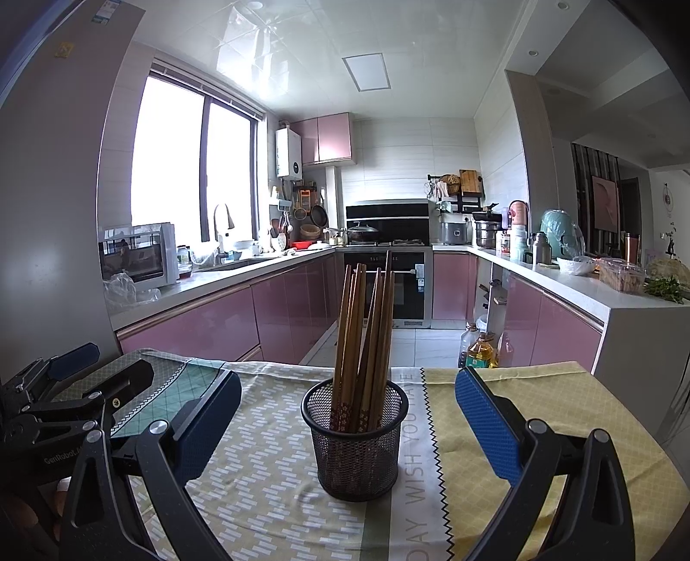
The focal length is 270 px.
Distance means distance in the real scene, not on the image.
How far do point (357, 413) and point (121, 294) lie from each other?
72.6 cm

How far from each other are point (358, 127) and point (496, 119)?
5.238 feet

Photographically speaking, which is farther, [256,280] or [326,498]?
[256,280]

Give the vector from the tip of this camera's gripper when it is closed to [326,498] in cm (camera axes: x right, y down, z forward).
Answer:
(-2.1, 15.6, 7.3)

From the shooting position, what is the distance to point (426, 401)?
0.340 m

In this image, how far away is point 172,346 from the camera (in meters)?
0.730

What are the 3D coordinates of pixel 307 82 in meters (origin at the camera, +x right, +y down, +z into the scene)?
(-0.340, -1.857, 1.692)

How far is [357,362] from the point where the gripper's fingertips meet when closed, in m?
0.123

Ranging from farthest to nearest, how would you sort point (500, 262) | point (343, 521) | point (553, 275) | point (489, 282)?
point (489, 282) > point (500, 262) > point (553, 275) > point (343, 521)

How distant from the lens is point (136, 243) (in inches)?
28.38

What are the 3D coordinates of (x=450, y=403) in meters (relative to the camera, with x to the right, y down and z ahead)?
(0.145, 0.146, 0.330)

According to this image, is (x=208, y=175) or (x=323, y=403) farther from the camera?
(x=208, y=175)

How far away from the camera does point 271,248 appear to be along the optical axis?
2.409m

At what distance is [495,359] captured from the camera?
4.625ft

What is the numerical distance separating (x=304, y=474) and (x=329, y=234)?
273.5 centimetres

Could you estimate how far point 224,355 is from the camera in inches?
39.58

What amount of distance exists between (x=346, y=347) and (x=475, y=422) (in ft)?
0.554

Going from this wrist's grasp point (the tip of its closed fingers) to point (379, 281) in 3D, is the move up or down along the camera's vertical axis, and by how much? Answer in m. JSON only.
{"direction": "up", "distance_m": 0.055}

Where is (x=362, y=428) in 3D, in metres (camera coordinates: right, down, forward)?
(0.014, 0.116, 0.219)

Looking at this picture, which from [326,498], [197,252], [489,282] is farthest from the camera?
[489,282]

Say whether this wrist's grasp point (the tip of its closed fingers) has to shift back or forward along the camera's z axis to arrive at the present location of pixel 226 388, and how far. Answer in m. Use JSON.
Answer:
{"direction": "back", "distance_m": 0.034}

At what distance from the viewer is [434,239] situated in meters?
2.717

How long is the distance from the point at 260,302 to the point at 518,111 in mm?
2103

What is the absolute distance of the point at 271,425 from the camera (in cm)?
31.1

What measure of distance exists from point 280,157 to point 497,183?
82.50 inches

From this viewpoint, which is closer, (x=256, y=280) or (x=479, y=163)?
(x=256, y=280)

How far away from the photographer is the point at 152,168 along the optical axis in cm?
114.9
